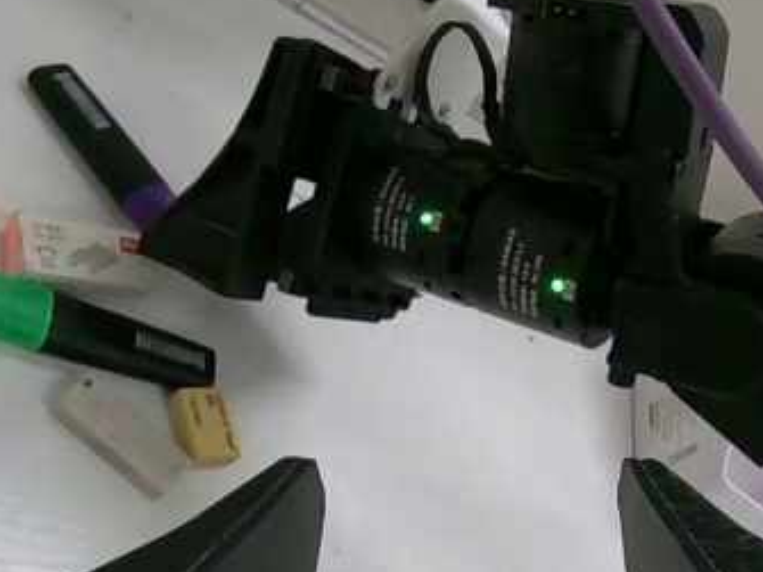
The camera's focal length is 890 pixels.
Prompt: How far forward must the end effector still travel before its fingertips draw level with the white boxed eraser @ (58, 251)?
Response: 18.6 cm

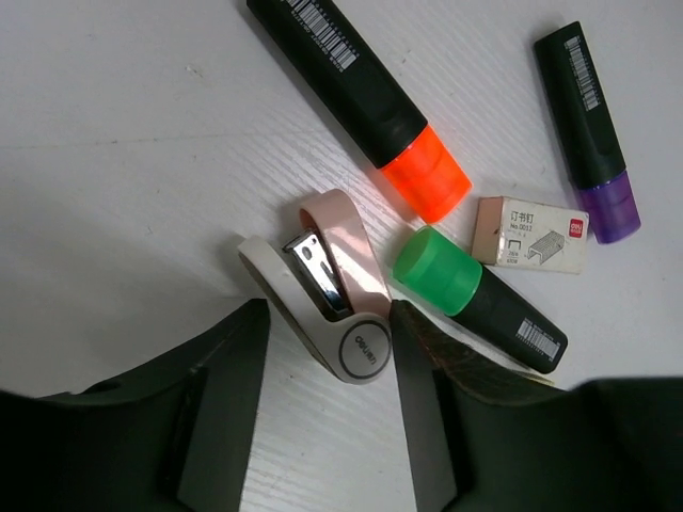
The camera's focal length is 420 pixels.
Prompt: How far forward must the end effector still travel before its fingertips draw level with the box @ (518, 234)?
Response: 4.1 cm

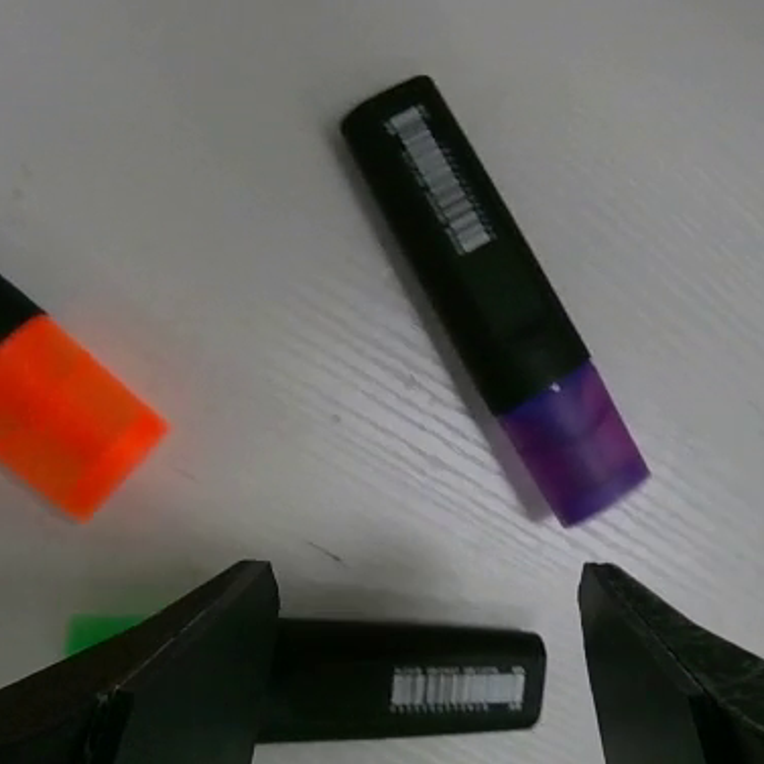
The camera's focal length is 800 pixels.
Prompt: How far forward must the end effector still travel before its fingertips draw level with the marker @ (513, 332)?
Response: 5.7 cm

